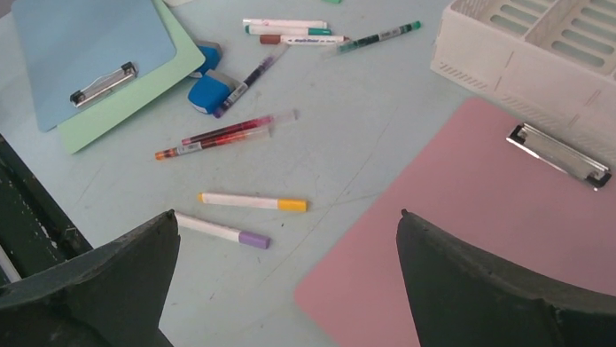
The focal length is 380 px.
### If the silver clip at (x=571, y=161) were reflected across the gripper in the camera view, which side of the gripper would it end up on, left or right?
Left

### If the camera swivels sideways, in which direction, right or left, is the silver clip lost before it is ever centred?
Left

